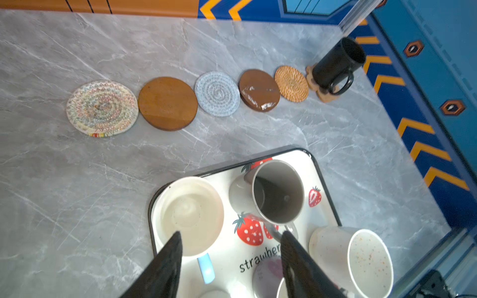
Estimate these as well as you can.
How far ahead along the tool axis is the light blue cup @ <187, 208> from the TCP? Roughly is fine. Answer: 15 cm
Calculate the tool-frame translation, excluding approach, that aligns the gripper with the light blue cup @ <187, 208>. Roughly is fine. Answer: 7 cm left; 13 cm down
